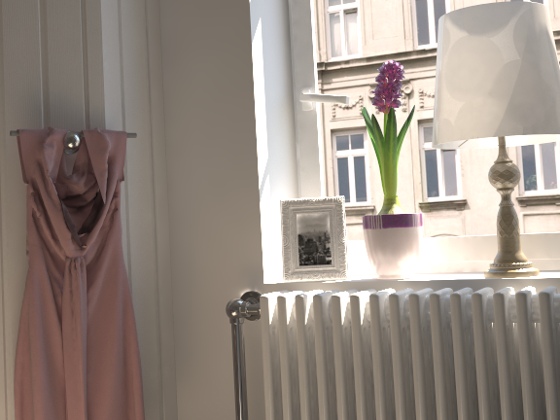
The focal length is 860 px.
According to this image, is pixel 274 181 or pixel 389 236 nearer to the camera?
pixel 389 236

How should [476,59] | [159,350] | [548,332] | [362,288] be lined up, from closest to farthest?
[548,332], [476,59], [362,288], [159,350]

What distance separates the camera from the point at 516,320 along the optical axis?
76.0 inches

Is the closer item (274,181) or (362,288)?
(362,288)

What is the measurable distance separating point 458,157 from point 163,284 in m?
0.88

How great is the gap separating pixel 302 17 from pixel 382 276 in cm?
82

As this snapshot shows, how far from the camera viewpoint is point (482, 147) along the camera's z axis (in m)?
2.30

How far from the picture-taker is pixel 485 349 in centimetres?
192

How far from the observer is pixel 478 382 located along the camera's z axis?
1.92 meters

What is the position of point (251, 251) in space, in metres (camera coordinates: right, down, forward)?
(-0.08, 0.11, 2.33)

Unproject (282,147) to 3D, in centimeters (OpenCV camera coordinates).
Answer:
(1, -18, 247)

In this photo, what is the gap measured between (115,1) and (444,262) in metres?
1.14

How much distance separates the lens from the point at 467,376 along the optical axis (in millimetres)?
1943

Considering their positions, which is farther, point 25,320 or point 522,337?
point 25,320

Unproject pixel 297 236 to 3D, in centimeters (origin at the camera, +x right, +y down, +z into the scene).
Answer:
(5, 7, 233)

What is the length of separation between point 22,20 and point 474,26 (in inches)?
43.9

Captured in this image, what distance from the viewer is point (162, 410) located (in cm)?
238

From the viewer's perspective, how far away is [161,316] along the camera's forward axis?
238cm

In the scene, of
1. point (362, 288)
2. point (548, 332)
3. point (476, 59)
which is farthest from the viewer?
point (362, 288)

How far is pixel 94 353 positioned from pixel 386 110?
976 mm

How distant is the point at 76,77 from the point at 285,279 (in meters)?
0.76

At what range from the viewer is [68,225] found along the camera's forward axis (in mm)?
2064

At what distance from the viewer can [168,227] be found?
7.99 feet
